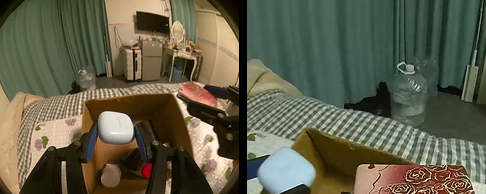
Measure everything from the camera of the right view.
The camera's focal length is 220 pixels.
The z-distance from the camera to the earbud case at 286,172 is 17.6cm.
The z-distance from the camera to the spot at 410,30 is 202.8cm.
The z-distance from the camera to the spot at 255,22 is 99.9cm.
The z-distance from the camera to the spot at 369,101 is 189.4cm.
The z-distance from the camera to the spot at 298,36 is 125.1cm.
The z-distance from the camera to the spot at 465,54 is 181.9cm.
